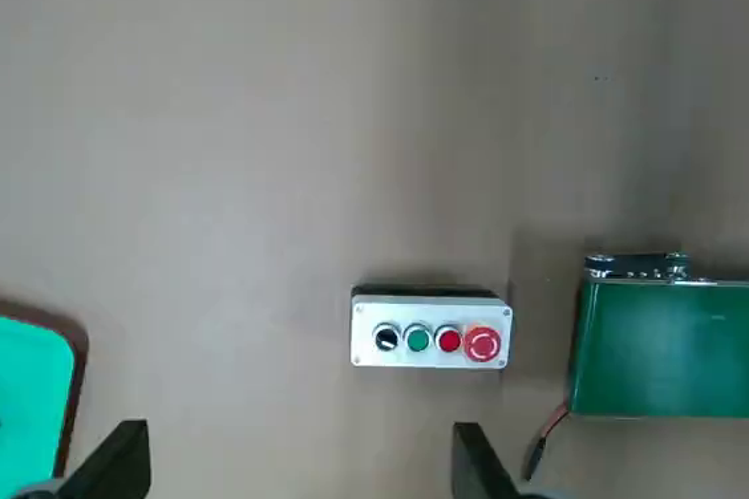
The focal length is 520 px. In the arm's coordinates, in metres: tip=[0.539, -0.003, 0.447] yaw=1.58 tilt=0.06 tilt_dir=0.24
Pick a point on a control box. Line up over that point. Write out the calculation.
Control box: at (432, 331)
Spot straight below the gripper: (325, 237)
Error right in the image ≈ 0.113 m
Error up in the image ≈ -0.092 m
Image right, in the arm's axes = (cos(yaw), sin(yaw)) = (cos(1.58), sin(1.58)) = (-0.009, 1.000)
Image up, in the arm's axes = (-sin(yaw), cos(yaw)) = (-1.000, -0.009)
Move = error right × image right + error up × image up = 0.113 × (-0.009, 1.000) + (-0.092) × (-1.000, -0.009) = (0.091, 0.114) m
New position = tip + move = (0.539, -0.003) + (0.091, 0.114) = (0.630, 0.111) m
Distance to move = √(0.091² + 0.114²) = 0.146 m
Lined up already (within 0.02 m)? 0.146 ≥ 0.02, so no
